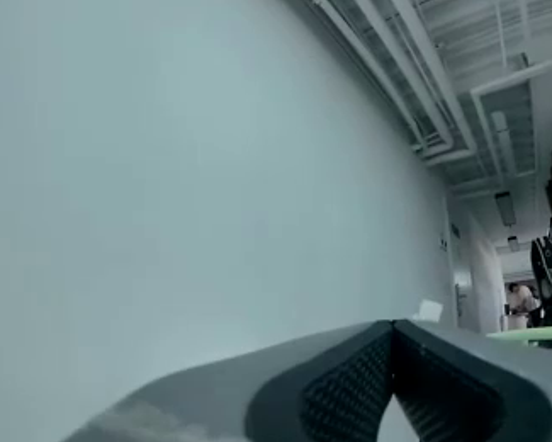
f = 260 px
Q1. What's the distance to pixel (539,67) from the camera position? In centimetres, please. A rough figure will do.
A1. 83

Q2. Which of pixel (401,119) or pixel (320,131) is the shorter distance from the camera?
A2. pixel (320,131)

Q3. distance from pixel (223,335) to pixel (496,203)? In centimetres, please. A rough figure will do.
A3. 342

Q4. Say the depth of pixel (223,335). In centimetres, please. A rough figure will do.
A4. 69

Q5. Tell me the distance between pixel (539,67) and pixel (284,99). In centimetres, please. A rough figure will do.
A5. 162

